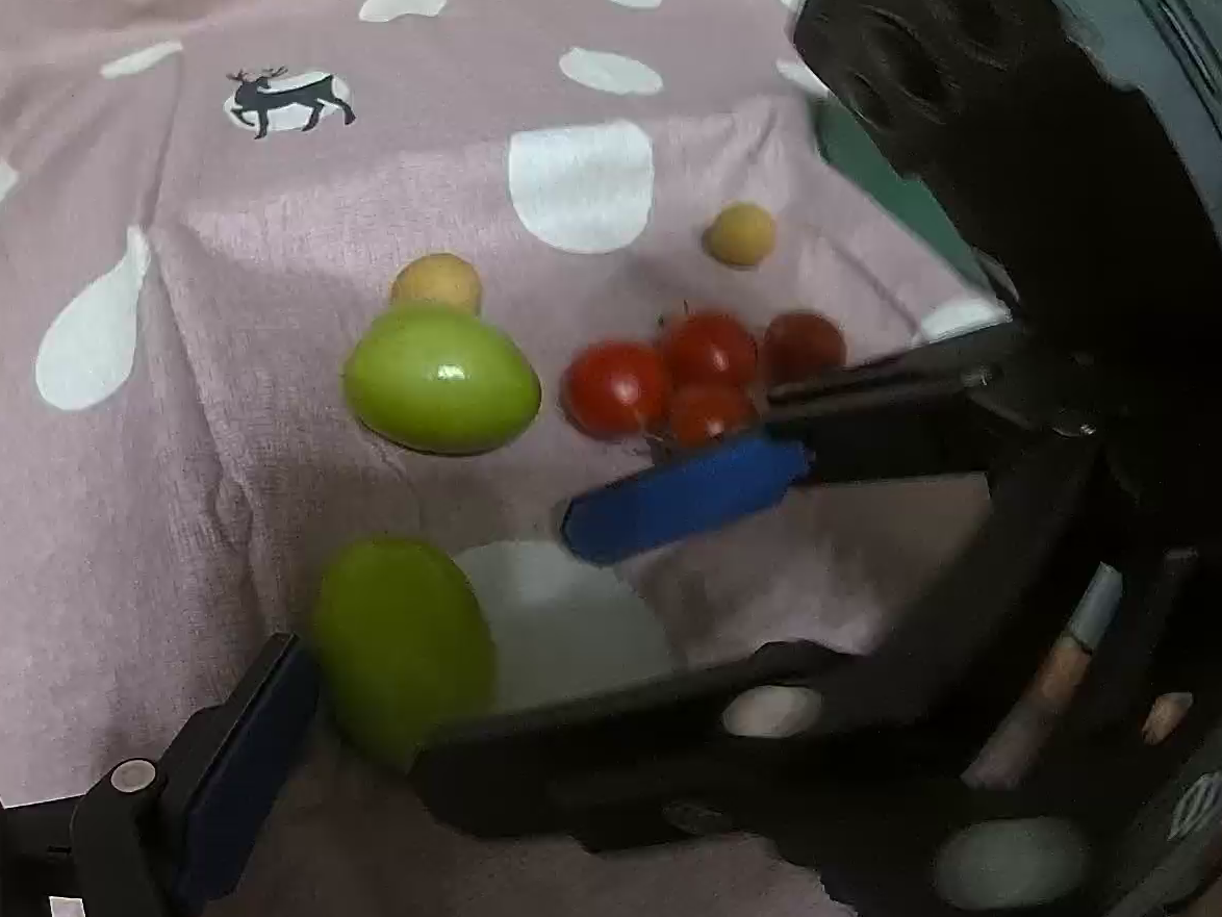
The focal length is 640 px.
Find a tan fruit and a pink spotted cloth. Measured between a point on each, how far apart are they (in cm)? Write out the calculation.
Tan fruit: at (436, 281), depth ~ 18.2 cm
Pink spotted cloth: at (18, 411), depth ~ 15.5 cm
Offset across the image ~ 14.0 cm
Depth offset = 18.2 - 15.5 = 2.7 cm
Straight-line distance = sqrt(offset across the image**2 + depth offset**2) = sqrt(14.0**2 + 2.7**2) = 14.3 cm
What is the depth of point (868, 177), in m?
0.269
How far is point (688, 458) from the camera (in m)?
0.138
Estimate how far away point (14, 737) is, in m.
0.105
